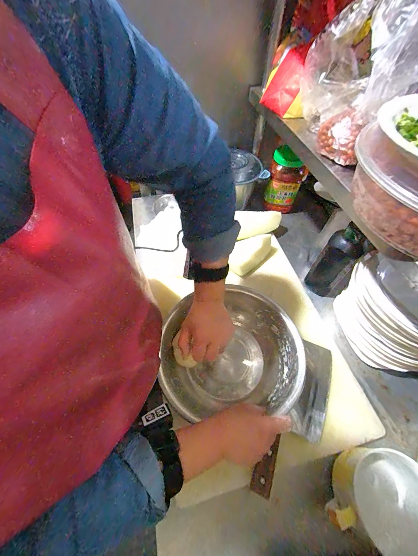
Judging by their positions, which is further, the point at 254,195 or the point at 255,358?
the point at 254,195

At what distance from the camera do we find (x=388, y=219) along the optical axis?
0.284 metres

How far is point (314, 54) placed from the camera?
39.1 cm

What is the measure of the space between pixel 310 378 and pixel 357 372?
4.55 inches

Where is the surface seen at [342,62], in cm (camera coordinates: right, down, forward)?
(23.8, -38.6, 40.4)

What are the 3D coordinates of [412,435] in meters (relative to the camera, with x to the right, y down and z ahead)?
(0.399, 0.309, 0.443)

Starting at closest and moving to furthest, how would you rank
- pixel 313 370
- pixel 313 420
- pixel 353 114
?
1. pixel 353 114
2. pixel 313 420
3. pixel 313 370

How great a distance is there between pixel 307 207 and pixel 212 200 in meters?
0.515

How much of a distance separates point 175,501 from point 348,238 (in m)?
0.566

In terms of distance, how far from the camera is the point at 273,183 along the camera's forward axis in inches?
27.32

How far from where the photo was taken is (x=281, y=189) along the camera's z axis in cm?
70.2

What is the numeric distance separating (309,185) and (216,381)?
0.596m

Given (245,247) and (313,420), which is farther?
(245,247)

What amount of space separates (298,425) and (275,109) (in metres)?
0.686

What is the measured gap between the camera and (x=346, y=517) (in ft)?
1.060

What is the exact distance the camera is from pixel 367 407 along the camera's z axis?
45.6 cm

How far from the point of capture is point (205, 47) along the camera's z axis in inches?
25.87

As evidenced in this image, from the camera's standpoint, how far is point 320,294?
60.7 centimetres

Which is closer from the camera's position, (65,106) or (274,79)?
(65,106)

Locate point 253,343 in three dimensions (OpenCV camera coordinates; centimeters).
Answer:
(10.0, 14.7, 50.9)

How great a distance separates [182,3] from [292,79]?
414 mm

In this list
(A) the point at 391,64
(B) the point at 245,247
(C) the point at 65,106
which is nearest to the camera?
(C) the point at 65,106

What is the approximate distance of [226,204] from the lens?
32.2 cm
